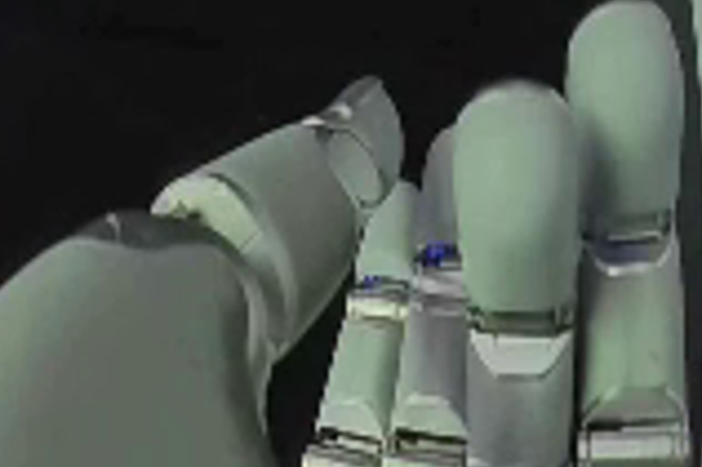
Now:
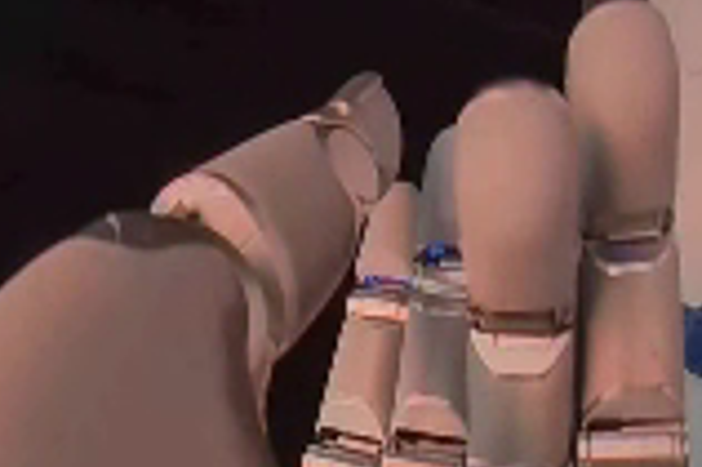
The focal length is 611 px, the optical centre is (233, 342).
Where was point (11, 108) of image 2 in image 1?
[29, 61]
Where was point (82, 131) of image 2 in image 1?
[102, 77]
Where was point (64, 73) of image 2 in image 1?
[81, 22]
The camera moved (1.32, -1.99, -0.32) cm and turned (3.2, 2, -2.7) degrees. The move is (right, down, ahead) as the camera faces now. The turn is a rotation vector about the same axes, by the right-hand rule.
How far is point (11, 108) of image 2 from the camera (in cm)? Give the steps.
In image 1: (29, 61)
Lens distortion: too large to triangulate
Depth ≈ 74.6 cm
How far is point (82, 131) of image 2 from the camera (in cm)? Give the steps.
In image 1: (102, 77)
Lens distortion: too large to triangulate
Depth ≈ 73.2 cm
